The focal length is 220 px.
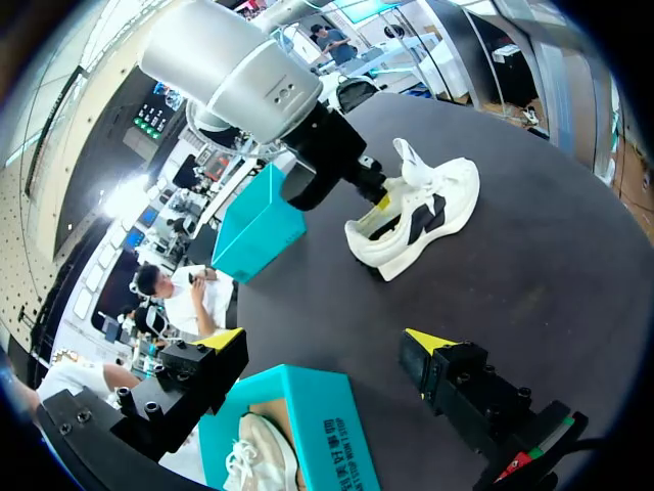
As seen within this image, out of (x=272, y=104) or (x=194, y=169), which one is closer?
(x=272, y=104)

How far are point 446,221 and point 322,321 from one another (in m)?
0.301

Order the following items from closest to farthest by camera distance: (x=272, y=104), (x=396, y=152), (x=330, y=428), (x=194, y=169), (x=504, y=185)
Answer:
1. (x=272, y=104)
2. (x=330, y=428)
3. (x=504, y=185)
4. (x=396, y=152)
5. (x=194, y=169)

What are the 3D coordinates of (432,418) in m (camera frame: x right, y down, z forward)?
(0.148, 0.231, 0.202)

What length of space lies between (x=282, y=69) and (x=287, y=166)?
99.9 cm

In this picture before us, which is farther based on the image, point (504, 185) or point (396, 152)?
point (396, 152)

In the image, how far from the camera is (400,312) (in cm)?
33.0

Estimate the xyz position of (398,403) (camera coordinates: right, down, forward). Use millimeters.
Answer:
(108, 225, 247)

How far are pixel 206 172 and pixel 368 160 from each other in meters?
6.237

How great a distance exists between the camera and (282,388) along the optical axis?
310mm

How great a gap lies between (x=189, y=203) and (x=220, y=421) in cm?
651.2

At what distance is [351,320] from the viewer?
38.2 centimetres

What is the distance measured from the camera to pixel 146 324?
266.8 cm

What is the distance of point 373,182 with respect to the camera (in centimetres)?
22.7

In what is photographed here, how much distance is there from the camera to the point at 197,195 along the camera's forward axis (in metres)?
5.461

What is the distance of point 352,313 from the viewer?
1.276ft

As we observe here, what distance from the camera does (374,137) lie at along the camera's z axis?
67.1cm

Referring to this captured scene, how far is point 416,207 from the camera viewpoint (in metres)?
0.301

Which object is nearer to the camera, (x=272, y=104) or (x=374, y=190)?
(x=272, y=104)

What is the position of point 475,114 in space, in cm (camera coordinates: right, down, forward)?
(43.3, -39.2, 41.2)

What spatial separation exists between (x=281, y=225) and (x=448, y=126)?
0.560 m

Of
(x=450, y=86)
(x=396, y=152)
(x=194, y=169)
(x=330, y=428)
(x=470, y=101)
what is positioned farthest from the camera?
(x=194, y=169)

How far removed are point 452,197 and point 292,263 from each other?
0.431 m
